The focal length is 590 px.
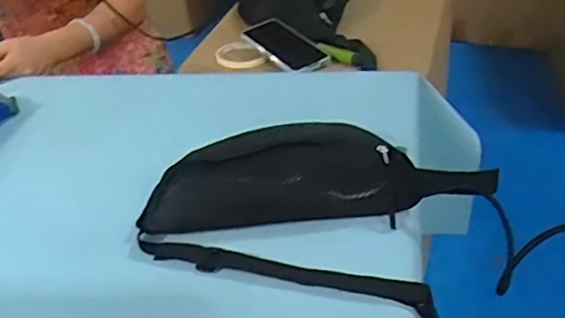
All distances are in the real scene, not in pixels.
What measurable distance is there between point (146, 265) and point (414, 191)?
0.880ft

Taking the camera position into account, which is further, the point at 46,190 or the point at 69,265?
the point at 46,190

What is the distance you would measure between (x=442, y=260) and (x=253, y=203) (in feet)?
2.442

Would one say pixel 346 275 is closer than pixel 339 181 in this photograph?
Yes

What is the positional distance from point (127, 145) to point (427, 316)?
429mm

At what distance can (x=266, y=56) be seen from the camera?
36.53 inches

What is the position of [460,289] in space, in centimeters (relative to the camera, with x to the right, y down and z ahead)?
(36.9, 27.1, 119.7)

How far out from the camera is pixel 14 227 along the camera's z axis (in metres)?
0.633

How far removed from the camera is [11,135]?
2.544ft

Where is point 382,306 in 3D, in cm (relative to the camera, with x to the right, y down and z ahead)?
(8.5, 12.6, 48.9)

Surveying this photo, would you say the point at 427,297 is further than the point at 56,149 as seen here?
No

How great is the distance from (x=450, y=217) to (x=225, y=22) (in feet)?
1.652

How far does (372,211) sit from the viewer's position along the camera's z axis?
0.573 meters

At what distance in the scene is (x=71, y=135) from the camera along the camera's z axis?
76.3cm

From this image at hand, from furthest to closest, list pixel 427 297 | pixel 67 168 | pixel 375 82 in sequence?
pixel 375 82, pixel 67 168, pixel 427 297

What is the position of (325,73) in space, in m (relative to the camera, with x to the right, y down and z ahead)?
(0.060, -0.117, 0.813)

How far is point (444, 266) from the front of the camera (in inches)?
47.56

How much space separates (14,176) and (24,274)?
6.58 inches

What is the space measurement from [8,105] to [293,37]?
1.423 ft

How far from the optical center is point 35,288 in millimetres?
561

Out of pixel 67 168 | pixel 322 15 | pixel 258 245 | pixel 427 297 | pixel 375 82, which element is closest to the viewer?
pixel 427 297

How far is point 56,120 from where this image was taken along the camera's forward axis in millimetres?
793

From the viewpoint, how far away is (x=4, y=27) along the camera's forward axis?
113.5 centimetres
